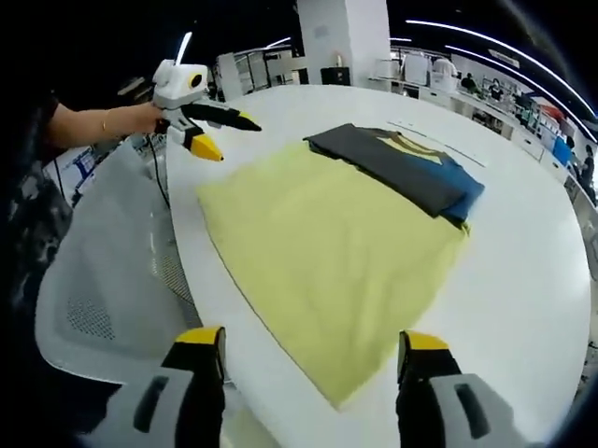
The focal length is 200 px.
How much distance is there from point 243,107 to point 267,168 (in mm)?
807

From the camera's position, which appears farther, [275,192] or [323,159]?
[323,159]

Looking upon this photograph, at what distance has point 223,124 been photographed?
24.6cm

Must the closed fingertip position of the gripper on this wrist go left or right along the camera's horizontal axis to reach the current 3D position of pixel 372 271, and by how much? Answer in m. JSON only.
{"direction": "right", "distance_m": 0.049}

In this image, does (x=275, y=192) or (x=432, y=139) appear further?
(x=432, y=139)

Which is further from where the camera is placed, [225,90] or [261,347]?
[225,90]

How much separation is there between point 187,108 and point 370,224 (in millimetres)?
309

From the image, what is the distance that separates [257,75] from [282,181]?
6.525m

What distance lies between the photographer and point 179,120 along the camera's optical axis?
19.0 cm

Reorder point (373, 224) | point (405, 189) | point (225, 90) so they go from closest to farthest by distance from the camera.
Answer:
point (373, 224) → point (405, 189) → point (225, 90)

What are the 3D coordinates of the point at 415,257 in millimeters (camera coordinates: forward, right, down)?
(180, 109, 18)

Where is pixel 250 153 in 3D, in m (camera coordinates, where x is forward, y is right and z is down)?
(0.380, -0.123, -0.184)

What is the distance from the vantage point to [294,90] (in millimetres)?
1058

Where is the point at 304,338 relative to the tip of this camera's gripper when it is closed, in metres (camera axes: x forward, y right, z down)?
(0.019, -0.015, 0.025)

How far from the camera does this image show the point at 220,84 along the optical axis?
395.3 centimetres

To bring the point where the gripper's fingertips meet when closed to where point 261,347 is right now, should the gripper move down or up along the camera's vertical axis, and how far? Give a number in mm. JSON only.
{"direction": "down", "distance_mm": 36}

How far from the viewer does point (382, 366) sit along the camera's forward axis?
12.3cm

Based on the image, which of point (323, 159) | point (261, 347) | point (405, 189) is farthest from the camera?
point (323, 159)

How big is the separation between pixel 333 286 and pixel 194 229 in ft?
0.679

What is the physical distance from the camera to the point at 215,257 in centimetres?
21.2

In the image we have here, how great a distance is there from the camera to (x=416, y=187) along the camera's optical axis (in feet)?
0.812

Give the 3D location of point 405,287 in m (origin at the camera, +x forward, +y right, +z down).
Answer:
(0.162, 0.088, 0.044)

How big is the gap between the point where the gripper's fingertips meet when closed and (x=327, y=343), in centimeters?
3.1

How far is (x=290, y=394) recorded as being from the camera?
117 mm

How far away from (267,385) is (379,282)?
5.21 inches

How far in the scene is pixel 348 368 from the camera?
0.126 metres

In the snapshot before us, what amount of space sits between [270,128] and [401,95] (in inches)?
33.31
